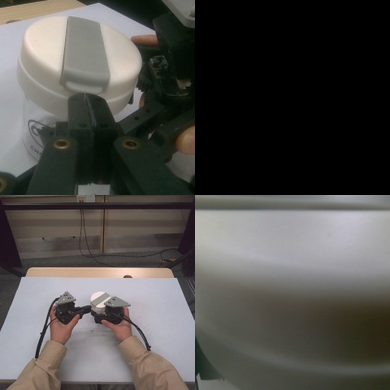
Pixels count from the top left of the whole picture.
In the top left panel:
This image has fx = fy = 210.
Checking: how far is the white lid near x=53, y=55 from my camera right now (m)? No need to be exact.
About 0.12 m from the camera.
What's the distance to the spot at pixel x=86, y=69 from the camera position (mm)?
Roughly 95 mm from the viewpoint.
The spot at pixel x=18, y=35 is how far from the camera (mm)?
343 mm.
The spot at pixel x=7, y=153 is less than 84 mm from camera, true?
Nope.
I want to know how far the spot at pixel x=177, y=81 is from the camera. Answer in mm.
I'd estimate 139 mm.
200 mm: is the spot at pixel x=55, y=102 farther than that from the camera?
Nope.
